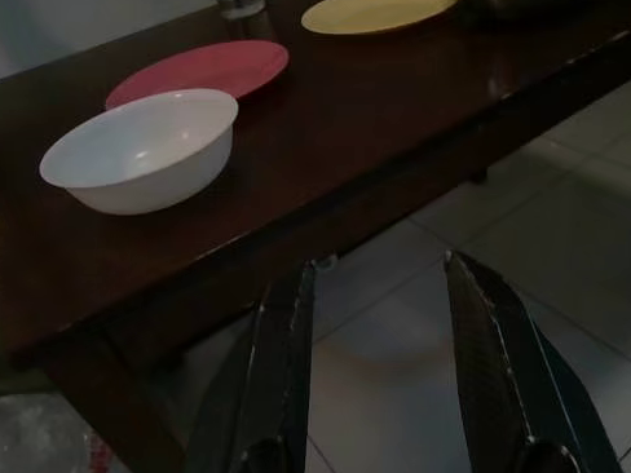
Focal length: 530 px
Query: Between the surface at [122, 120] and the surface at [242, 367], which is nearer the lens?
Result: surface at [242, 367]
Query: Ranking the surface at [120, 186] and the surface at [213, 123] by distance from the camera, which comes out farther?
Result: surface at [213, 123]
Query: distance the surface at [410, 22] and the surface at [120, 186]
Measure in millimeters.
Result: 379
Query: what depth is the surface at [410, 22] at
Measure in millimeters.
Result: 561
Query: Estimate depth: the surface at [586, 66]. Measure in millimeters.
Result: 445
